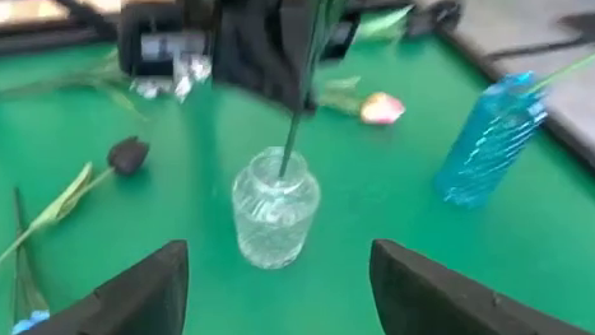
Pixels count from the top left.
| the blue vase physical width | 5 centimeters |
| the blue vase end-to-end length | 14 centimeters |
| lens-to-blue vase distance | 36 centimeters |
